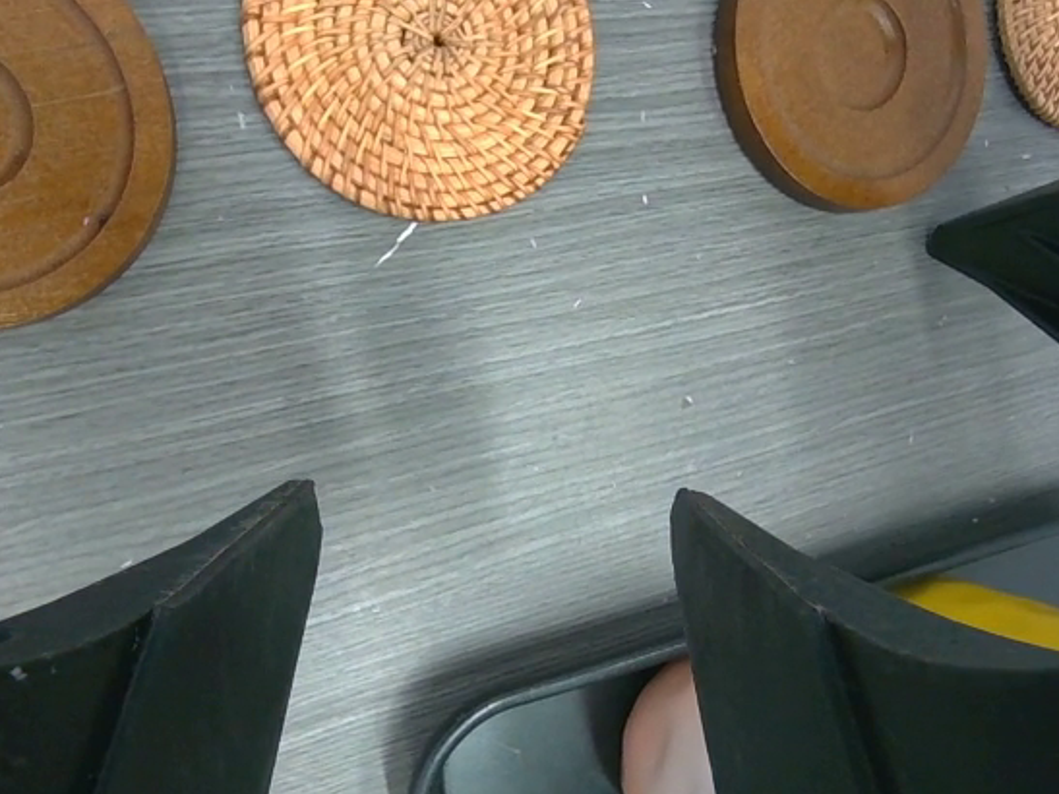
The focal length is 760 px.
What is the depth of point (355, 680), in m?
0.243
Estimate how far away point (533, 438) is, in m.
0.253
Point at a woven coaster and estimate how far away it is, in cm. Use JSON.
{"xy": [423, 72], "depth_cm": 22.5}
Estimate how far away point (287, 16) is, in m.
0.212
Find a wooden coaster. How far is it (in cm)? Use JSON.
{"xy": [848, 43], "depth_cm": 26.5}
